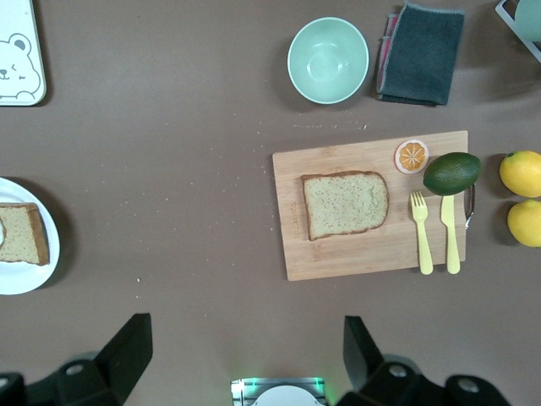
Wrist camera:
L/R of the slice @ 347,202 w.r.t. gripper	right
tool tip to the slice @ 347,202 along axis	39.8 centimetres
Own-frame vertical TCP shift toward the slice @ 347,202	up
